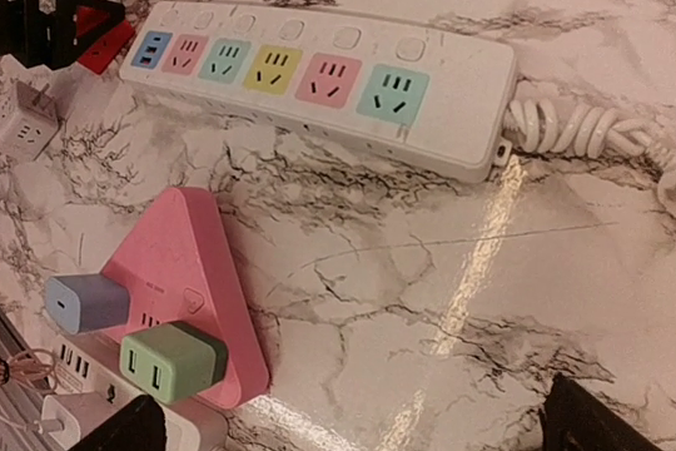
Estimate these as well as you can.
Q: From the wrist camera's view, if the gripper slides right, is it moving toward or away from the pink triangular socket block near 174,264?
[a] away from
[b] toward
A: [a] away from
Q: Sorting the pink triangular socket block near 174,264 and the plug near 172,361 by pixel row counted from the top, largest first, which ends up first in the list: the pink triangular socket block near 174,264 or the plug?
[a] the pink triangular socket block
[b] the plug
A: [b] the plug
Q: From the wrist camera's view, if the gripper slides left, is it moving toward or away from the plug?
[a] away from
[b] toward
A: [b] toward
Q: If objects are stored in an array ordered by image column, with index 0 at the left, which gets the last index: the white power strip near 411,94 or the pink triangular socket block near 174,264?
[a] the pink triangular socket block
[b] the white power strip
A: [b] the white power strip
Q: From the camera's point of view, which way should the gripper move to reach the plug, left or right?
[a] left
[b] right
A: [a] left
